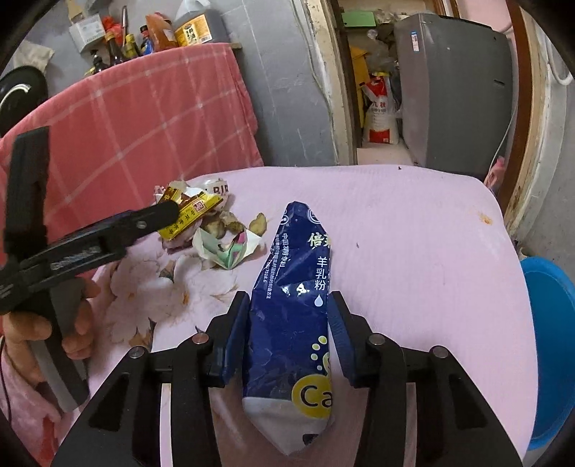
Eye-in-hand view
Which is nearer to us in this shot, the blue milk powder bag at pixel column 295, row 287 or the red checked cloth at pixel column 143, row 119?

The blue milk powder bag.

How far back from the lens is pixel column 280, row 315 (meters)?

0.112 m.

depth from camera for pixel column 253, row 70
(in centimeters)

49.2 cm.

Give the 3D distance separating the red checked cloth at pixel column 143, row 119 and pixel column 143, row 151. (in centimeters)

5.5 cm.

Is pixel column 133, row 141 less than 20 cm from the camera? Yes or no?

No.

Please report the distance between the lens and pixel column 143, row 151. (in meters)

0.284 m.

